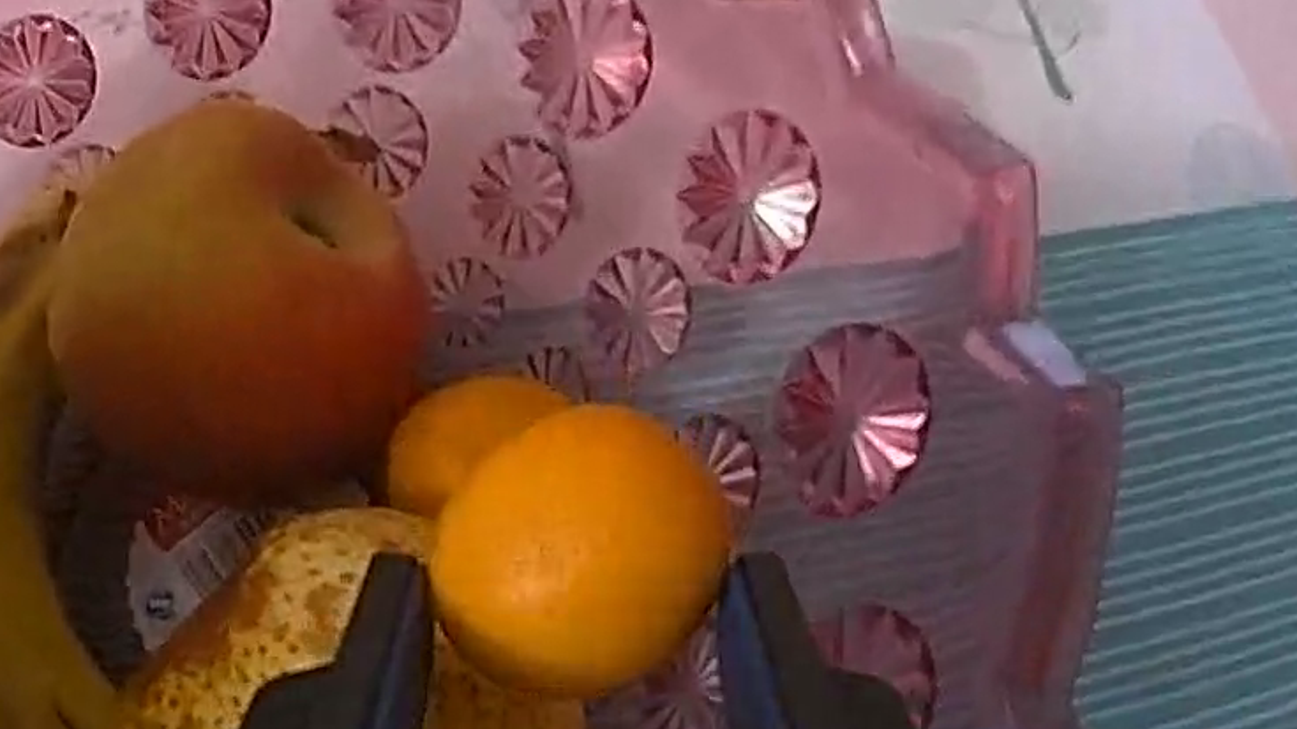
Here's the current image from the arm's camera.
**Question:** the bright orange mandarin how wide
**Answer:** 3.0cm

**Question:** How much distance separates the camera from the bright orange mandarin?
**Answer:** 10.9cm

